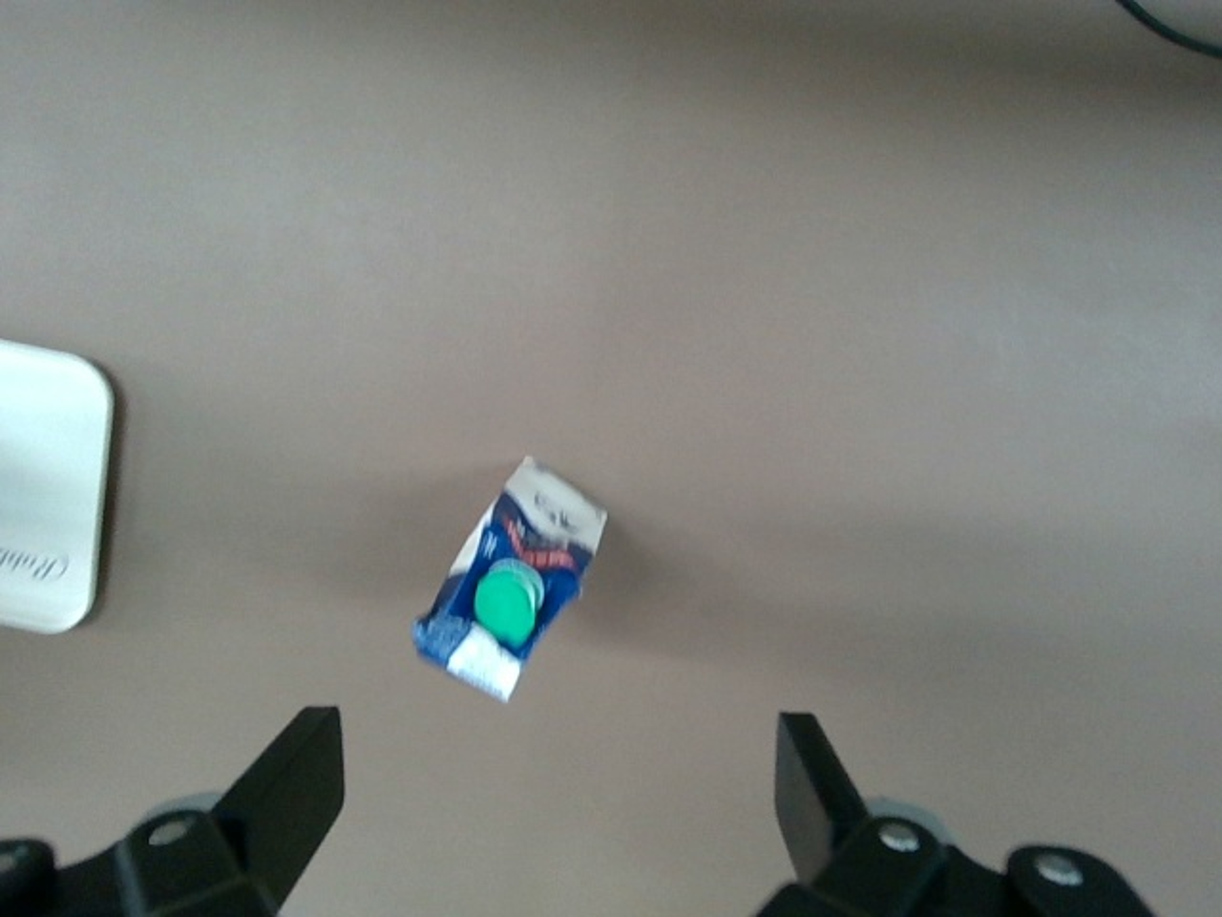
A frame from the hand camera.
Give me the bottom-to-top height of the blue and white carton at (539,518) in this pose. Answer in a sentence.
Its top is 19.5cm up.
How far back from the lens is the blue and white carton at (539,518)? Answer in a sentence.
It's roughly 46.0cm from the lens.
